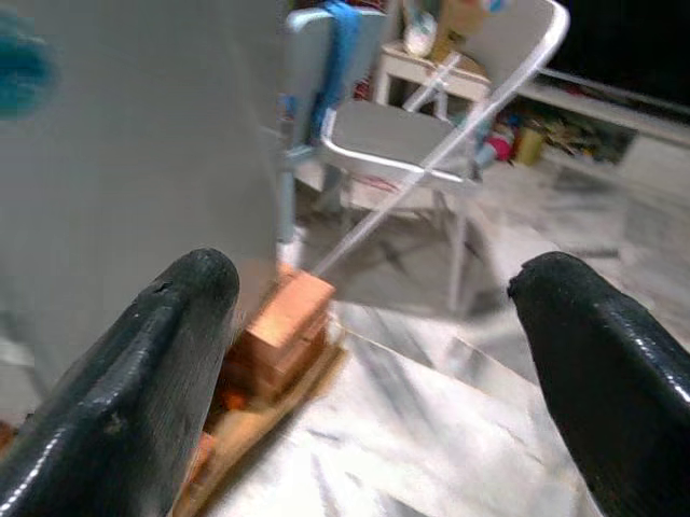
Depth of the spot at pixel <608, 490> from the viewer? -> 73 mm
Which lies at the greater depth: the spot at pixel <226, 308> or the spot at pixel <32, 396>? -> The spot at pixel <32, 396>
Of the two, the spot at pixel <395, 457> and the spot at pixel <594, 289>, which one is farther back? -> The spot at pixel <395, 457>
